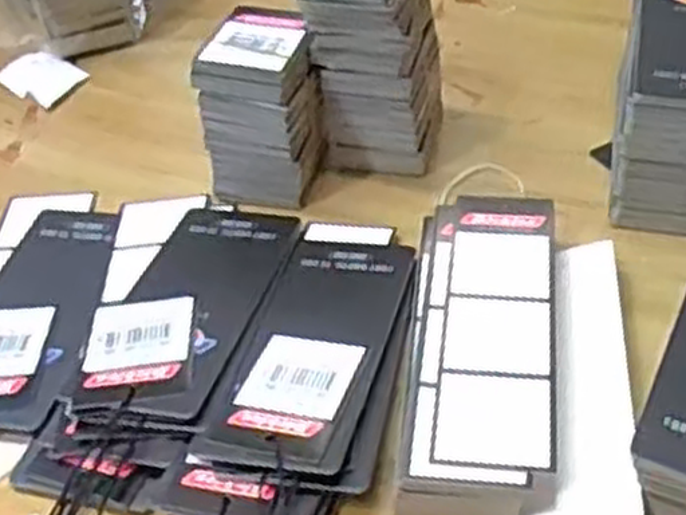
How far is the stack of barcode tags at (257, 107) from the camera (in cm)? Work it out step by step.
Edge pixels: (244, 5), (285, 208)
Real size: about 8.7 cm
Apparent size = sqrt((285 - 244)^2 + (208 - 5)^2) = 207 px
Focal length: about 980 px
Distance from the camera = focal length * real size / apparent size = 980 * 8.7 / 207 = 41.2 cm
